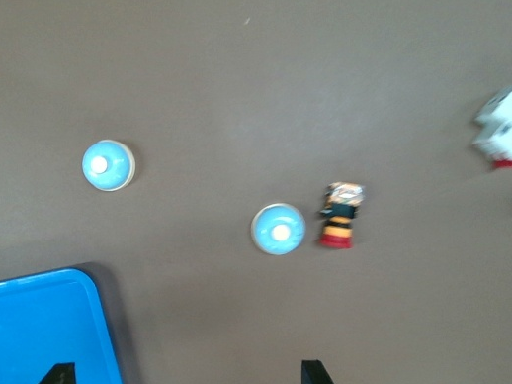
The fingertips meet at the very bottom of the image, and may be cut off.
(1) I'd like to know the vertical offset, gripper frame, from my fingers' line to the glossy blue dome-shaped bell located at (109, 160). (Unit: centimetres)
Solution: It's 11 cm up.
(2) Is the glossy blue dome-shaped bell located at (109, 160) to the gripper's left or to its right?
Solution: Should be left.
(3) How far is the glossy blue dome-shaped bell located at (109, 160) in front of your fingers, counting only the direction they point in centimetres?
Solution: The glossy blue dome-shaped bell located at (109, 160) is 30 cm ahead.
